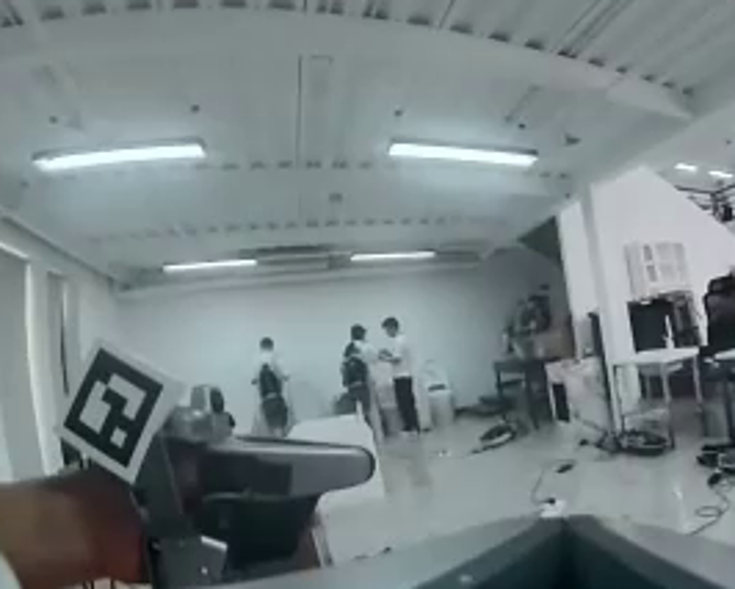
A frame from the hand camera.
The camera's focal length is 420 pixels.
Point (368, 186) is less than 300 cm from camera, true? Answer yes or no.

No

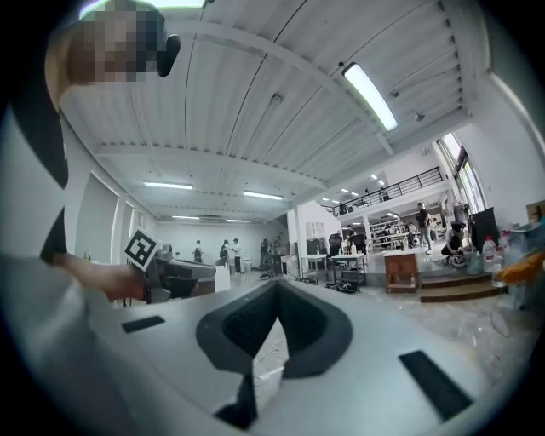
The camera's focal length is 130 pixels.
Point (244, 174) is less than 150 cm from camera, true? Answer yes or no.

No

